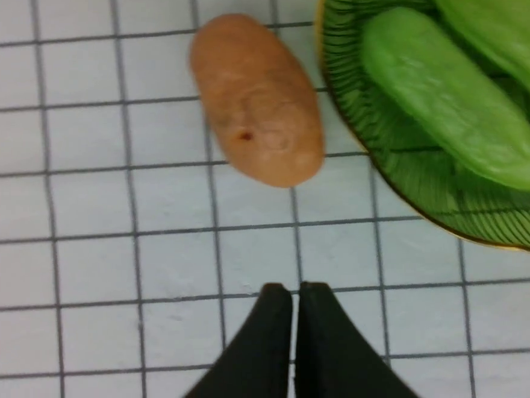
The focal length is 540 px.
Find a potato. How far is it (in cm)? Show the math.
Pixel: (258, 92)
Endpoints: (217, 17), (299, 183)
Size in the image = √((299 - 217)² + (183 - 17)²) = 185 px
Real size ≈ 9.3 cm
Distance = focal length × real size / size in the image = 540 × 9.3 / 185 = 27.1 cm
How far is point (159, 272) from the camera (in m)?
0.321
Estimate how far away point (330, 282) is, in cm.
32.1
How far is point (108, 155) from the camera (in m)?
0.324
